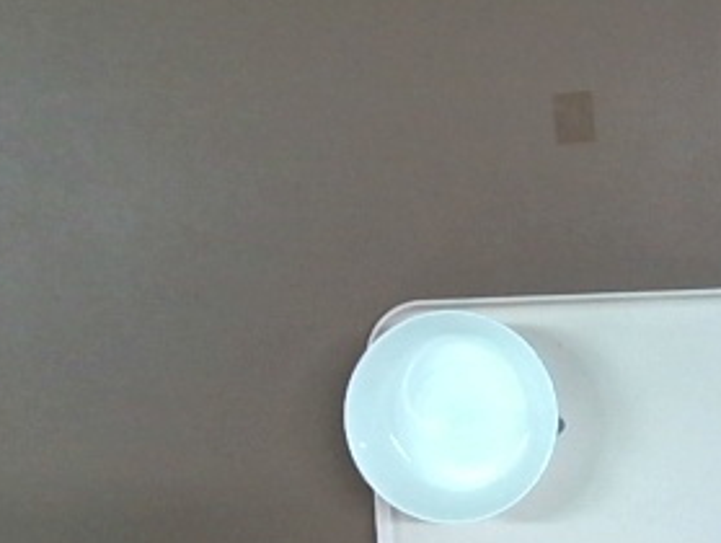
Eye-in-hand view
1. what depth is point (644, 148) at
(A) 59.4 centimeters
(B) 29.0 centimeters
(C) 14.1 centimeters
A
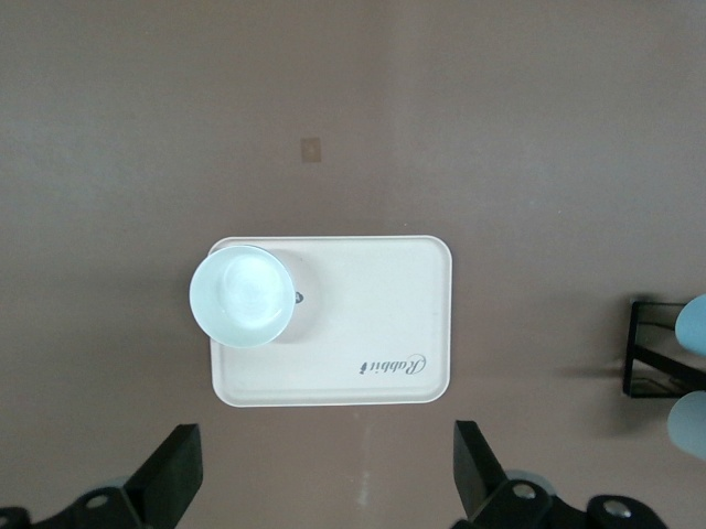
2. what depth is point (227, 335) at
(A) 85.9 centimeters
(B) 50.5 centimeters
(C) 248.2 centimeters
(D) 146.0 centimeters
B
